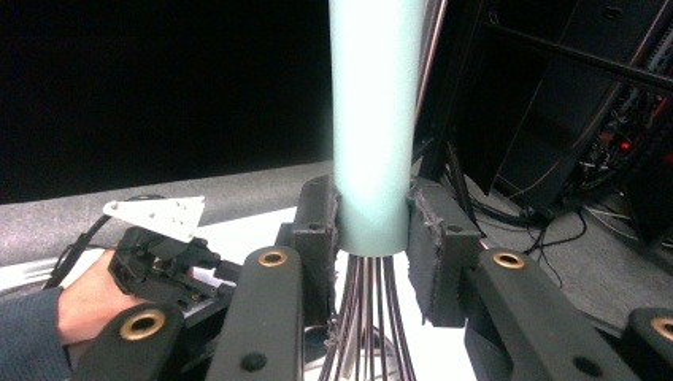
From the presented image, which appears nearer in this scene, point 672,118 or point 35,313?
point 35,313

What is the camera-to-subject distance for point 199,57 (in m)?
1.116

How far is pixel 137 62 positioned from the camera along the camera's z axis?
1.048m

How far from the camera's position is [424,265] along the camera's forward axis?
0.277 ft

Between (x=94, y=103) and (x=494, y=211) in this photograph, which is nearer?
(x=94, y=103)

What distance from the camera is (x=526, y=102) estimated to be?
124.3cm

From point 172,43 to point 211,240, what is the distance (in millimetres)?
845

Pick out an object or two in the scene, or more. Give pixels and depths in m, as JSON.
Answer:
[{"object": "teal handle", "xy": [372, 118], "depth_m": 0.090}]

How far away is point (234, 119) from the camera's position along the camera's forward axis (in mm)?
1306

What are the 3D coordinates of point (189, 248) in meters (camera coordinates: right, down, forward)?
(-0.154, 0.061, 0.362)

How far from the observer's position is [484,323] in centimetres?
6.7

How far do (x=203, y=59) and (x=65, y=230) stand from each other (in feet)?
2.784

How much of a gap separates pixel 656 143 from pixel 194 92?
198.4 cm

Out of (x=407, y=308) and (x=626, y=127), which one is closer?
(x=407, y=308)

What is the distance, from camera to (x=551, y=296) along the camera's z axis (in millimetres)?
61

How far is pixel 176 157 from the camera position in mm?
1306

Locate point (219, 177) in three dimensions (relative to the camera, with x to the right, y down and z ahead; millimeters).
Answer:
(-517, -59, 1540)

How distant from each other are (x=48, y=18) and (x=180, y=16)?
32.2 centimetres
